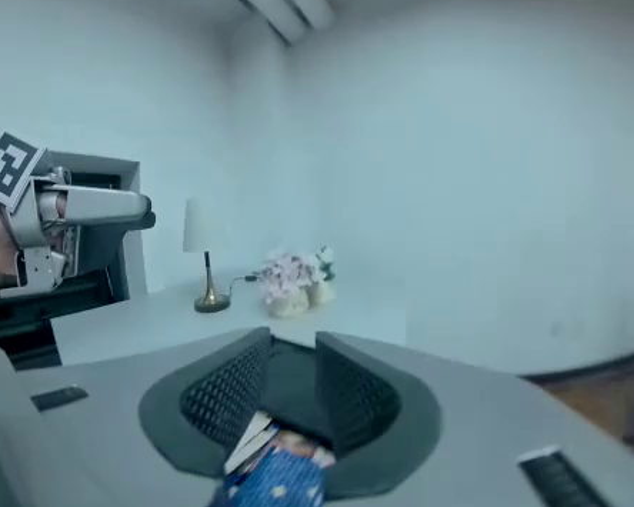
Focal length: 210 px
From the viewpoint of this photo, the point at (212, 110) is 105.1 cm away.
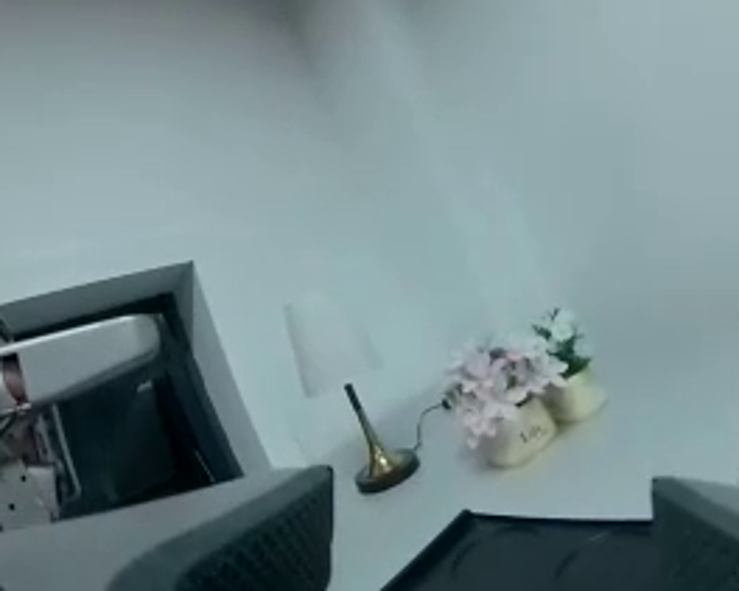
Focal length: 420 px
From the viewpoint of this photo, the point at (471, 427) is 57.4 cm away.
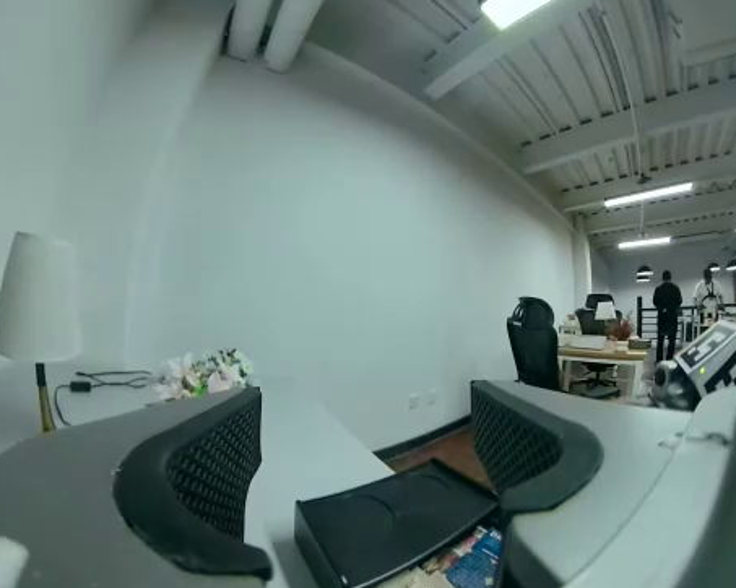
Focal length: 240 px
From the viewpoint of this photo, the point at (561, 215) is 308.5 cm away.
